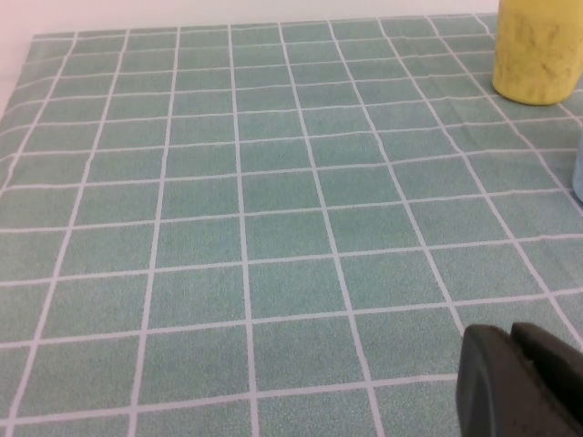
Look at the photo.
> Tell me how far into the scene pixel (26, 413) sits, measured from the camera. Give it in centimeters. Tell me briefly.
Somewhere near 23.3 centimeters.
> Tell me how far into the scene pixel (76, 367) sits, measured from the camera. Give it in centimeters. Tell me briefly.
Somewhere near 25.1 centimeters.
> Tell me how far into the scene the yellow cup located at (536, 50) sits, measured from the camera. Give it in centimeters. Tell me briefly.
Somewhere near 38.7 centimeters.
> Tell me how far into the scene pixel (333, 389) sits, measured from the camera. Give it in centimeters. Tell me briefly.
Somewhere near 24.0 centimeters.
